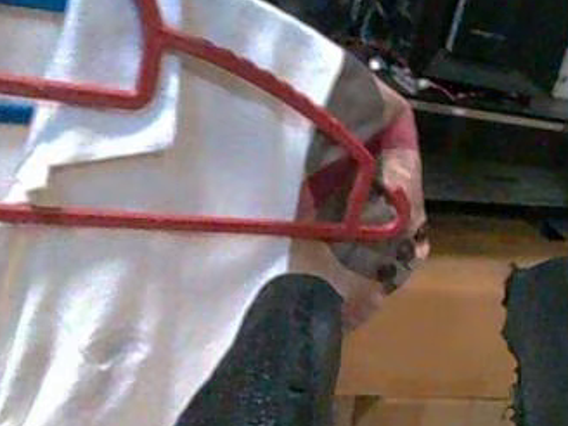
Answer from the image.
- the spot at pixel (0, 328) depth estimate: 31 cm.
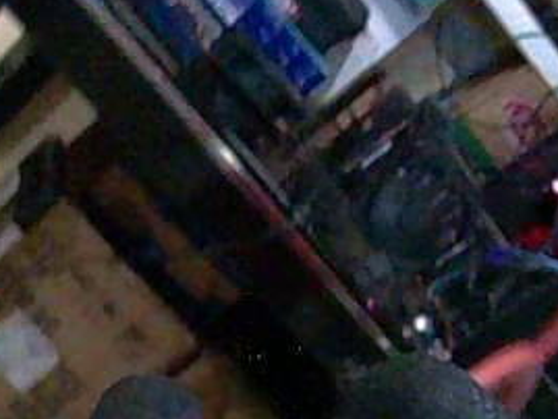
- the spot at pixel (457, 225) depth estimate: 103 cm.
